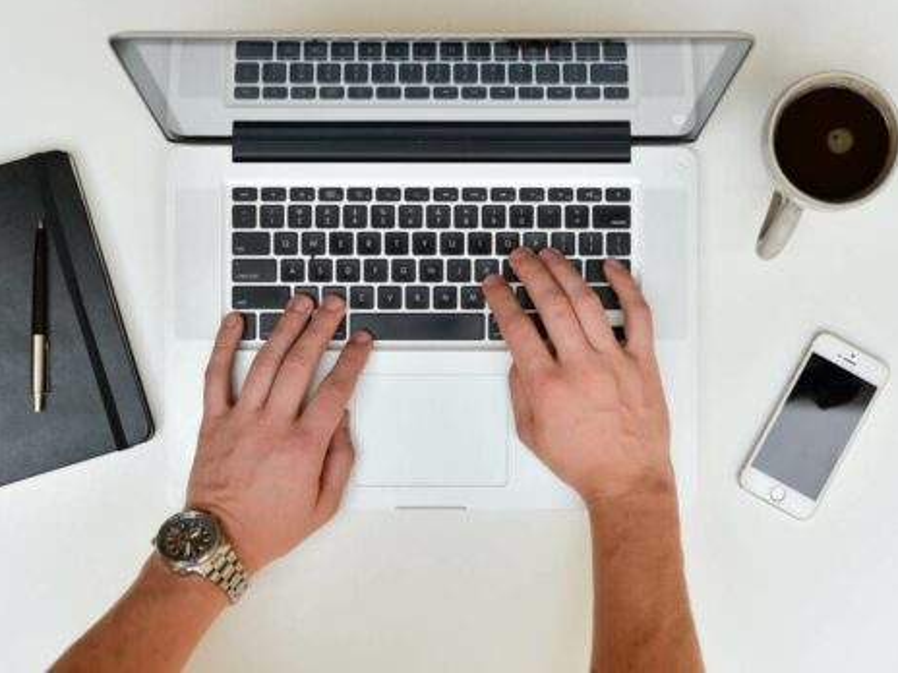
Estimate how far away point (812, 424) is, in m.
0.800
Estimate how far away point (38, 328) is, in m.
0.802
